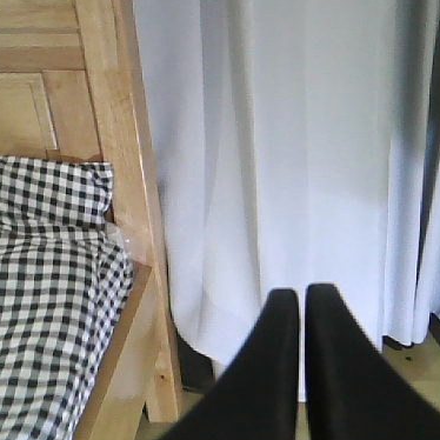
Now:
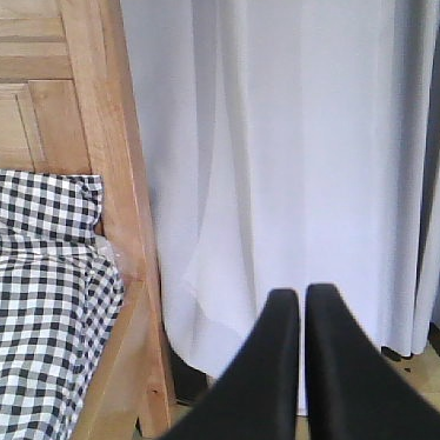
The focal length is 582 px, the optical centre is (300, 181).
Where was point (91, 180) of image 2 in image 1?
[102, 168]
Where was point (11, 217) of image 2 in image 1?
[25, 202]
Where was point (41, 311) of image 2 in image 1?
[56, 291]
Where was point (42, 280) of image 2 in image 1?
[56, 262]
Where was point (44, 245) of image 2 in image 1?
[56, 229]
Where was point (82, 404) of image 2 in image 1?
[94, 381]
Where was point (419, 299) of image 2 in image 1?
[420, 289]
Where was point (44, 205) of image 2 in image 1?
[56, 191]
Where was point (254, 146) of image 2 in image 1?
[260, 136]
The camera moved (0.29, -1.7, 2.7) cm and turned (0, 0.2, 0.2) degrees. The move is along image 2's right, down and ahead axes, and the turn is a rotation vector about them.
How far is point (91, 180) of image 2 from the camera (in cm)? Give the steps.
Match in image 1: (102, 168)
Lens distortion: small
Without the rotation = (102, 168) rotated by (0, -0.2, -0.2) degrees = (100, 169)
Shift in y = 169 - 180 = -11 px
Pixels from centre = 169 - 181 = -12 px
Depth = (focal length * move down - pixels from centre * move ahead) / shift = (582 * (-1.7) - (-12) * 2.7) / (-11) = (-989.4 - (-32.4)) / (-11) = -957 / (-11) = 87.0 cm
